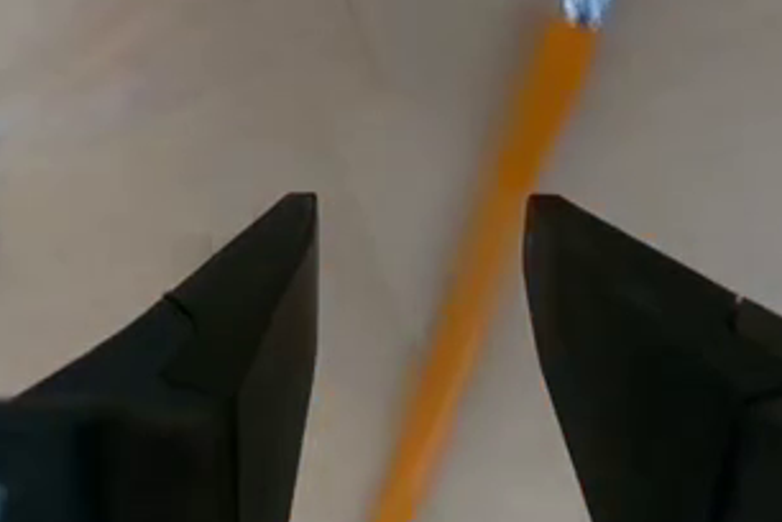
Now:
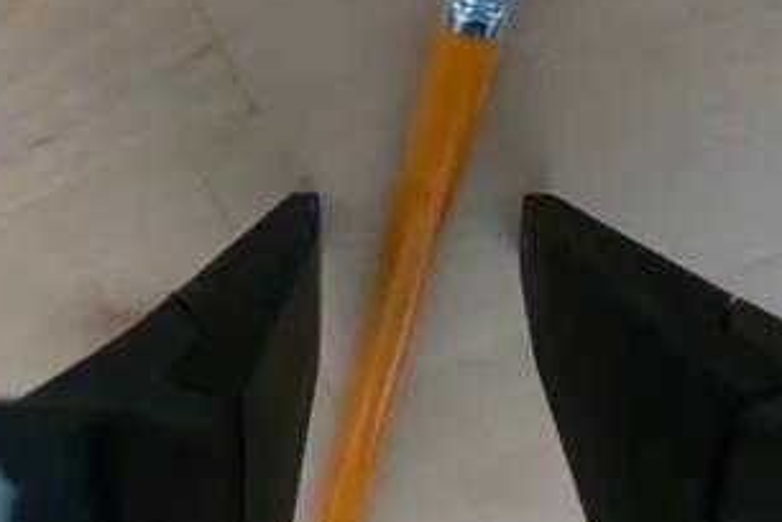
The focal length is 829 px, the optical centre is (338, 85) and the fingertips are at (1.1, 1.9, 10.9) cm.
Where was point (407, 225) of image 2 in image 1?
[502, 197]
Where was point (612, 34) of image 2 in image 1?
[698, 35]
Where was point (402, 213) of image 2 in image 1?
[499, 185]
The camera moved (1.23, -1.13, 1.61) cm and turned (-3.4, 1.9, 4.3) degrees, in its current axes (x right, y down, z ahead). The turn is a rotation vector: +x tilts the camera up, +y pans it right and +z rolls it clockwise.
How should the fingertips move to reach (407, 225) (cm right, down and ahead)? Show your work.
Match in image 1: (502, 197)
Lens distortion: small
With the camera's turn undone = (502, 197) rotated by (3.4, -1.9, -4.3) degrees = (479, 135)
Shift in y = 135 - 225 = -90 px
Pixels from centre = 135 - 85 = 50 px
Depth = (focal length * move down - pixels from centre * move ahead) / shift = (829 * (-1.13) - 50 * 1.61) / (-90) = (-936.77 - 80.5) / (-90) = -1017.27 / (-90) = 11.3 cm
Right of the camera = (x - centre x) * depth / focal length = (407 - 338) * 11.3 / 829 = 0.9 cm
Down from the camera = (y - centre y) * depth / focal length = (225 - 85) * 11.3 / 829 = 1.9 cm
Offset = (right, down, depth) - fingertips = (0.9, 1.9, 11.3) - (1.1, 1.9, 10.9) = (-0.2, 0.0, 0.4) cm
Between the fingers? yes
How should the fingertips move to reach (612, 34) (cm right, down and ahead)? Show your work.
Match in image 1: (698, 35)
Lens distortion: small
With the camera's turn undone = (698, 35) rotated by (3.4, -1.9, -4.3) degrees = (661, -39)
Shift in y = -39 - 34 = -73 px
Pixels from centre = -39 - 85 = -124 px
Depth = (focal length * move down - pixels from centre * move ahead) / shift = (829 * (-1.13) - (-124) * 1.61) / (-73) = (-936.77 - (-199.64)) / (-73) = -737.13 / (-73) = 10.1 cm
Right of the camera = (x - centre x) * depth / focal length = (612 - 338) * 10.1 / 829 = 3.3 cm
Down from the camera = (y - centre y) * depth / focal length = (34 - 85) * 10.1 / 829 = -0.6 cm
Offset = (right, down, depth) - fingertips = (3.3, -0.6, 10.1) - (1.1, 1.9, 10.9) = (2.2, -2.5, -0.8) cm
Between the fingers? no
